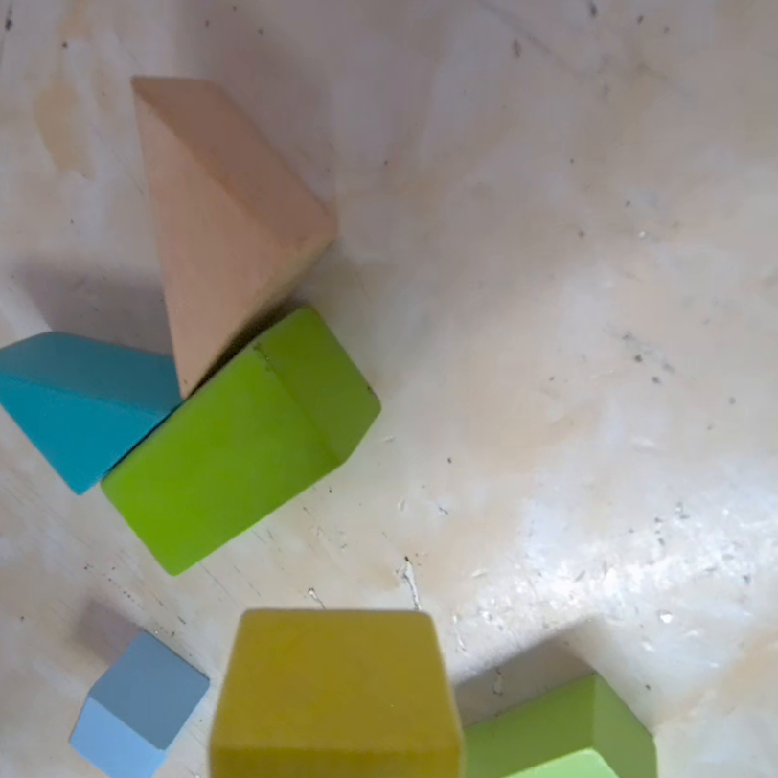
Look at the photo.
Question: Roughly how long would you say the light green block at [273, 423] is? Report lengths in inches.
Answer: Approximately 2.6in

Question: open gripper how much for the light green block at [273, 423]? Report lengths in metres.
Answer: Approximately 0.029m

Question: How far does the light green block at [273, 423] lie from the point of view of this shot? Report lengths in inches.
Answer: Approximately 5.2in

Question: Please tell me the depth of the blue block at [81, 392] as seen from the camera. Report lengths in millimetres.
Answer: Approximately 151mm

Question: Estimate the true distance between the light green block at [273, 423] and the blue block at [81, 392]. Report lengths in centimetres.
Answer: Approximately 5.0cm

